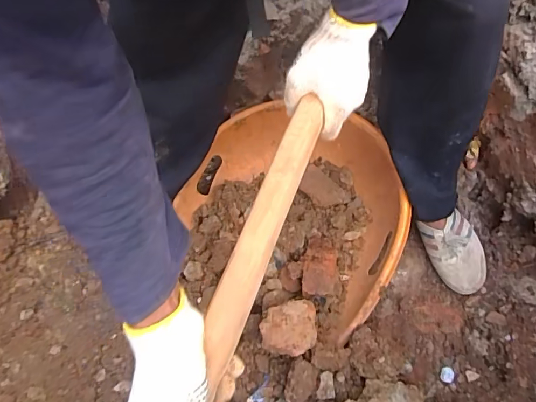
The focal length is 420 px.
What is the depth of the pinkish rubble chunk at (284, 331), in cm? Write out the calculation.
Opposite edges: (259, 328), (317, 328)
Real size ≈ 9.0 cm
Size in the image = 317 - 259 = 58 px
Depth = focal length * real size / size in the image = 420 * 9.0 / 58 = 65.2 cm
